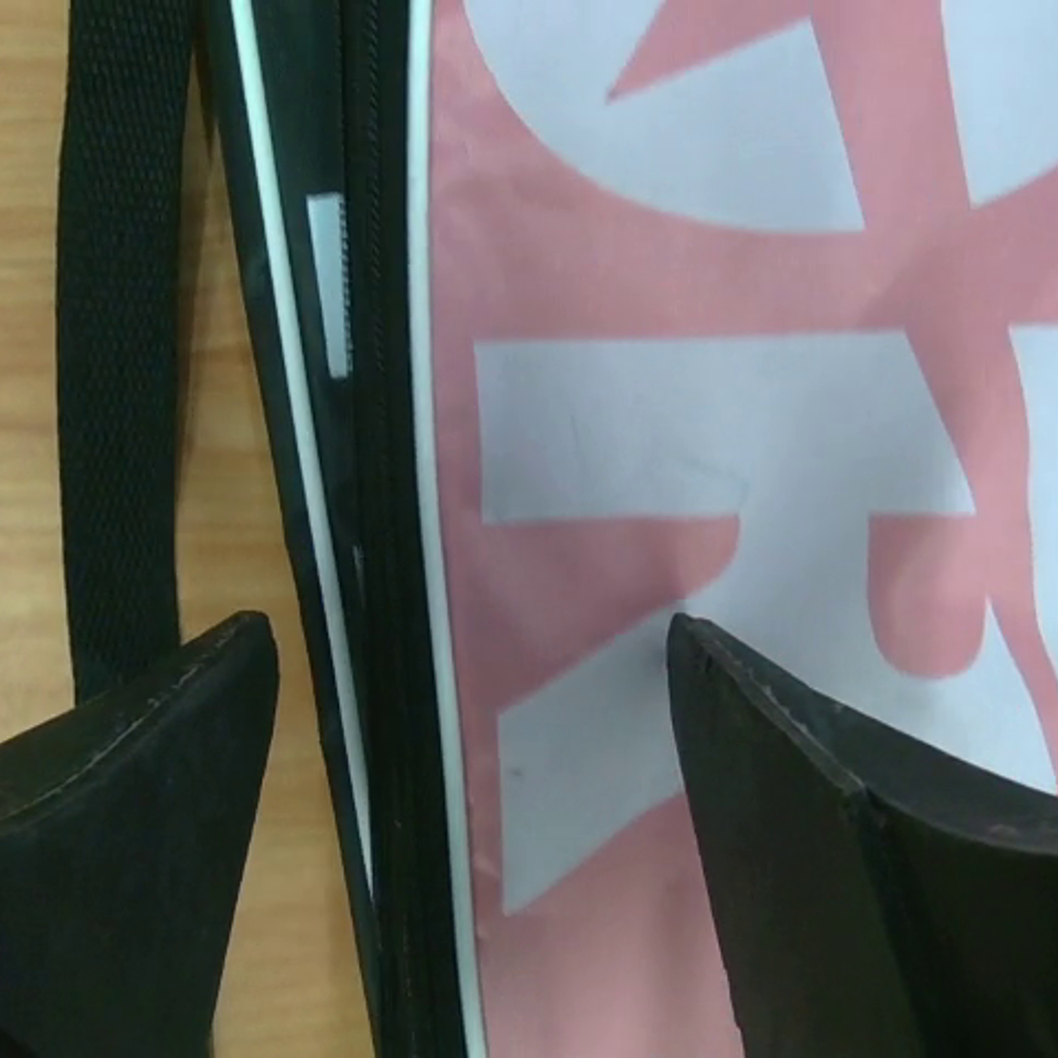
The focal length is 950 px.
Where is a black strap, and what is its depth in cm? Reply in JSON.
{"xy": [104, 219], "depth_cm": 15.6}
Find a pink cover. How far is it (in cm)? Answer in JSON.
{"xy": [898, 274], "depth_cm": 17.4}
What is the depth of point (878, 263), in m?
0.173
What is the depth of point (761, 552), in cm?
17.6
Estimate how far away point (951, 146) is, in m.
0.173
